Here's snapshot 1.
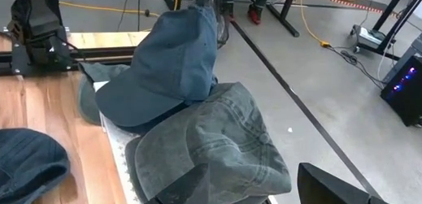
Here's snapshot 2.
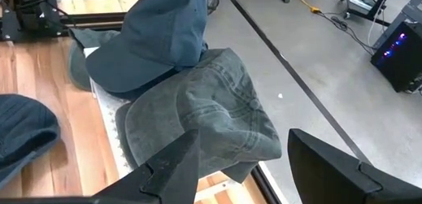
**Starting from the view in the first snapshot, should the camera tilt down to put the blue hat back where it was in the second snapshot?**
Yes

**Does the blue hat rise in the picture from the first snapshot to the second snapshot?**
Yes

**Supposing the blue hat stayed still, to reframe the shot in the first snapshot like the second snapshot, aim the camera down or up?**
Down

